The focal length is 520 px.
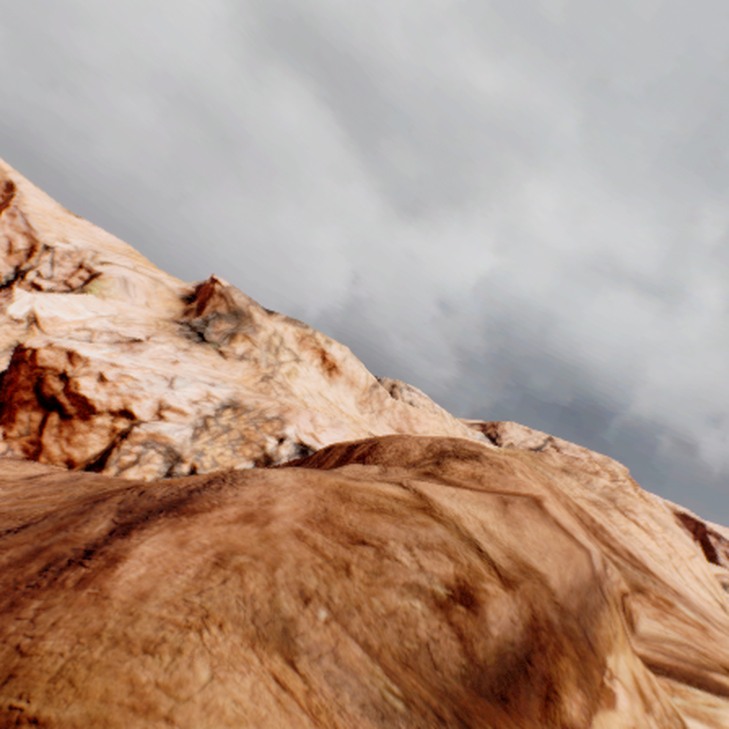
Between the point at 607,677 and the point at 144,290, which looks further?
the point at 144,290

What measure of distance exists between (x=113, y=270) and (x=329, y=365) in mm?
16209

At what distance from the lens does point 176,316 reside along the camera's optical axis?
3772cm

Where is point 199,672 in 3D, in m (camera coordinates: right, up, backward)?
(-0.72, -1.35, -2.31)

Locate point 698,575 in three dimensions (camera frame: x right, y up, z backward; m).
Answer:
(6.90, -4.35, -10.44)

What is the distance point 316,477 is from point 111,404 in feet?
68.2

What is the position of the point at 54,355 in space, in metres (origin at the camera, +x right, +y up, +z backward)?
(-13.71, 0.37, -23.73)

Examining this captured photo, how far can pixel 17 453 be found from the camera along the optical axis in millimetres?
22936

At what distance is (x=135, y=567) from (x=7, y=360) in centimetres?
2912

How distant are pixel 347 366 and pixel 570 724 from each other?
36.9 m

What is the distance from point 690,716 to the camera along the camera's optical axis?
4878 mm

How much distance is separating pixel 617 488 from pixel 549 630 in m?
9.99

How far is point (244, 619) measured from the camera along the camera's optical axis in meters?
2.97

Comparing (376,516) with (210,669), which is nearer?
(210,669)

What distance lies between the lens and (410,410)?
140ft

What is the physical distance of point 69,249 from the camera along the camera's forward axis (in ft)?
121

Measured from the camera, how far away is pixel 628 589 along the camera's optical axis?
637 centimetres

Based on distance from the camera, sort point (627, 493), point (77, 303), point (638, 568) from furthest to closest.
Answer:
point (77, 303), point (627, 493), point (638, 568)

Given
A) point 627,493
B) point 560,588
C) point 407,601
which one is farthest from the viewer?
point 627,493

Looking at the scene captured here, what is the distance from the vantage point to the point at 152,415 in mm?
24041

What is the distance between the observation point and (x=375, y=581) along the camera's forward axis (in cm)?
408

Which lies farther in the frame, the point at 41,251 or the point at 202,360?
the point at 41,251

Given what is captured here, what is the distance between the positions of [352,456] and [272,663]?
23.0 feet
